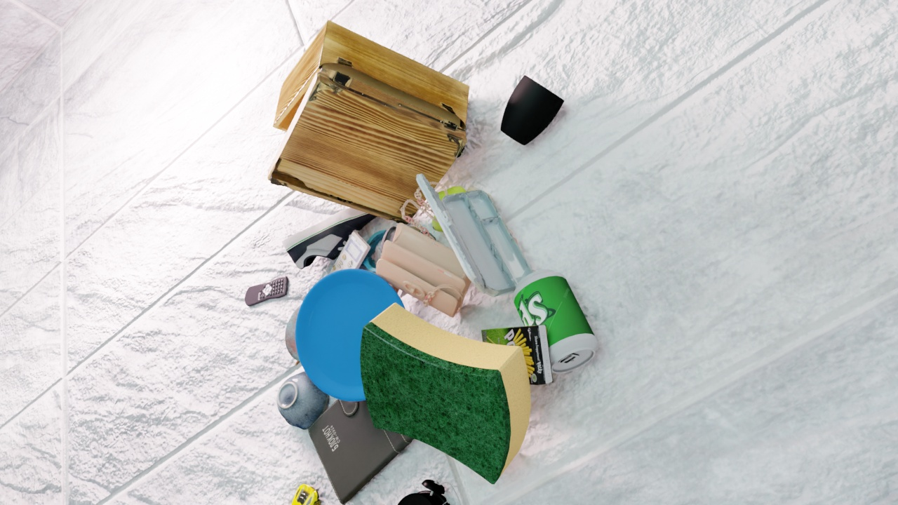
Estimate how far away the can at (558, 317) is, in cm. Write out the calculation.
Edge pixels: (530, 273), (578, 367)
Real span ≈ 15.5 cm
Apparent span = √((578 − 530)² + (367 − 273)²) = 106 px
Focal length ≈ 640 px
Depth = focal length × real span / apparent span = 640 × 15.5 / 106 = 93.6 cm
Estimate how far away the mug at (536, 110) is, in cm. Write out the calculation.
Edge pixels: (544, 87), (511, 138)
Real span ≈ 10.7 cm
Apparent span = √((544 − 511)² + (138 − 87)²) = 61 px
Depth = focal length × real span / apparent span = 640 × 10.7 / 61 = 112.3 cm
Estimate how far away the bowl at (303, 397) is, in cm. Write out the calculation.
Edge pixels: (282, 383), (317, 418)
Real span ≈ 9.2 cm
Apparent span = √((317 − 282)² + (418 − 383)²) = 49 px
Depth = focal length × real span / apparent span = 640 × 9.2 / 49 = 120.2 cm
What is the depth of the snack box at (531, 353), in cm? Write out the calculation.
Edge pixels: (482, 340), (547, 340)
Real span ≈ 9.6 cm
Apparent span = 547 − 482 = 65 px
Depth = focal length × real span / apparent span = 640 × 9.6 / 65 = 94.5 cm
